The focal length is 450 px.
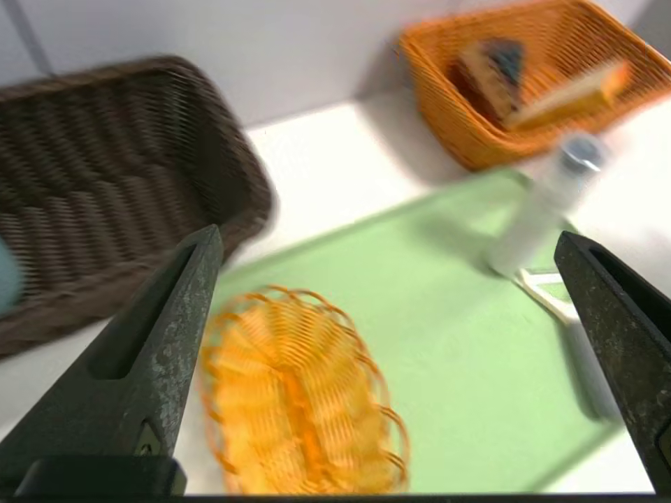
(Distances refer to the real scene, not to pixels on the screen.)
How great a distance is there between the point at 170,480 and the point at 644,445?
85mm

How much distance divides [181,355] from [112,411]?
0.024 m

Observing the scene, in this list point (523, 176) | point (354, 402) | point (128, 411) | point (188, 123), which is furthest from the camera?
point (523, 176)

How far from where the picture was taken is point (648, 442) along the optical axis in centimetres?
8.2

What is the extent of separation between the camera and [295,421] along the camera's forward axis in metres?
0.326

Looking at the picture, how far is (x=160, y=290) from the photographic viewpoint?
0.313 feet

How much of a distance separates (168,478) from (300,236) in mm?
376

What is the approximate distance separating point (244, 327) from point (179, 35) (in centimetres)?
25.3

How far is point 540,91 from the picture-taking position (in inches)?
22.67

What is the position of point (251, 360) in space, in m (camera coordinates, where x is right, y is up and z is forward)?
(-0.063, -0.082, 0.340)

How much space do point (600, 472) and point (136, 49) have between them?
1.647ft

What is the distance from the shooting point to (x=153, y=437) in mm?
79

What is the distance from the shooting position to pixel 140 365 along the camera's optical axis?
0.078 metres

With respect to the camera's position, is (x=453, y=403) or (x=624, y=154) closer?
(x=453, y=403)

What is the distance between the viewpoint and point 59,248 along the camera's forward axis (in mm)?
393

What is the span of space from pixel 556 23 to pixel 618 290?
24.38 inches

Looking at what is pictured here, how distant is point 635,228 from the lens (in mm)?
478

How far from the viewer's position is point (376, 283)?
412mm

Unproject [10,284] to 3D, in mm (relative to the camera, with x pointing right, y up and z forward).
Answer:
(-238, -24, 337)

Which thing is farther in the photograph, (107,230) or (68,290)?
(107,230)

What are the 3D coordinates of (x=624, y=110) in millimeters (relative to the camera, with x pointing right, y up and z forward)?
(300, 147, 453)

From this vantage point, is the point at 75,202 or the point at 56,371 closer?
the point at 56,371

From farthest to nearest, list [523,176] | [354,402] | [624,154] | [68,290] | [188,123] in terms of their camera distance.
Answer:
[624,154] → [523,176] → [188,123] → [354,402] → [68,290]
